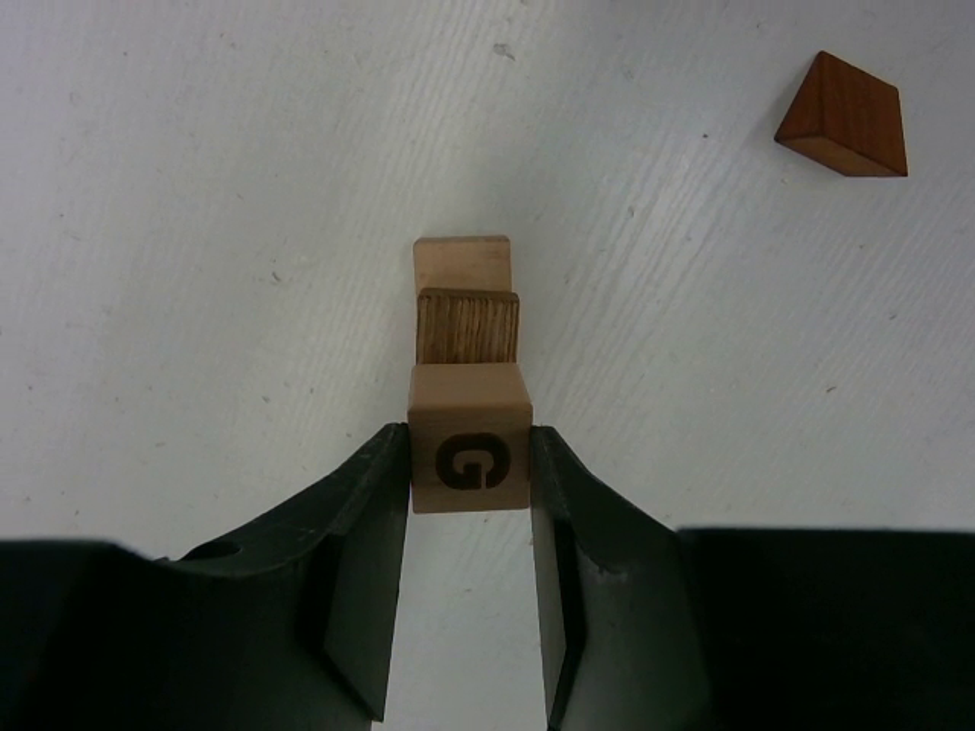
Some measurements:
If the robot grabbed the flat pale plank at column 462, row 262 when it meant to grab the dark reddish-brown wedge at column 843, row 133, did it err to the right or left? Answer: Left.
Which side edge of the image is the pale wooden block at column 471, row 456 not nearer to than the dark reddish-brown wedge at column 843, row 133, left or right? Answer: Right.
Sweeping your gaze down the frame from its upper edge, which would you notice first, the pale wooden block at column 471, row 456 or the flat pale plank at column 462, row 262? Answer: The flat pale plank.
